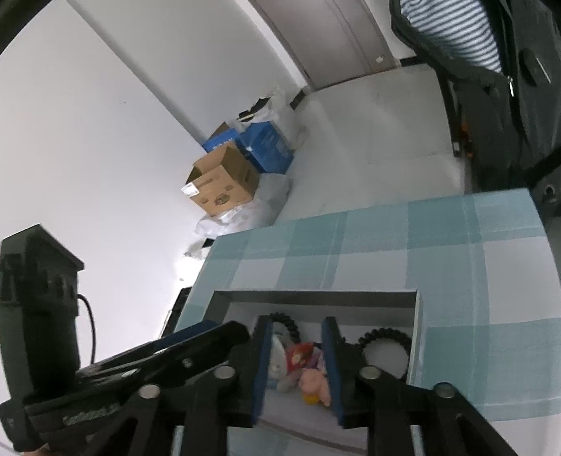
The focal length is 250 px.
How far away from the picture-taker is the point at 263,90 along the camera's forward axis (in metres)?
1.722

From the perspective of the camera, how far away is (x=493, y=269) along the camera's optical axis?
14.7 centimetres

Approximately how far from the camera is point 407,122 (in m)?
1.078

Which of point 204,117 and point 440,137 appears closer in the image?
point 440,137

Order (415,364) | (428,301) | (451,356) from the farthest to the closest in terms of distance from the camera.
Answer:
(428,301) → (451,356) → (415,364)

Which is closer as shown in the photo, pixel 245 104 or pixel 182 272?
pixel 182 272

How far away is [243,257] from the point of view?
0.340m

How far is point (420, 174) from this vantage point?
2.673ft

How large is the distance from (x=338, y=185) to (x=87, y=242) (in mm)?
1053

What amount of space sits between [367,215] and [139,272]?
984 millimetres

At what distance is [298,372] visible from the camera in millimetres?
175

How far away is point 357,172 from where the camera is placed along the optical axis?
1.018 metres

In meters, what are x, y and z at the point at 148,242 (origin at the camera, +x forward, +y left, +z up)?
(0.982, 0.570, -0.047)

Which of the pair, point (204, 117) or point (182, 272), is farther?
point (204, 117)

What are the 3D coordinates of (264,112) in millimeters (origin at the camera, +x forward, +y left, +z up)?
(1265, 92, 629)

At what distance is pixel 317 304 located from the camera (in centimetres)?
18.0

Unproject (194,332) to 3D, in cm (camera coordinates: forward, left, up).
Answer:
(17.0, 6.6, -7.6)

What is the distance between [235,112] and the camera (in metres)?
1.484

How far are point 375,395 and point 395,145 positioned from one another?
114.8 centimetres

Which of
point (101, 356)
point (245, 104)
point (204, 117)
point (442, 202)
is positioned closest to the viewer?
point (442, 202)

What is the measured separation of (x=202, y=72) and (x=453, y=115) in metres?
1.343

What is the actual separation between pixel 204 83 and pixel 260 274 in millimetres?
1427

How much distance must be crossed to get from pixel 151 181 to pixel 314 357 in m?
1.076
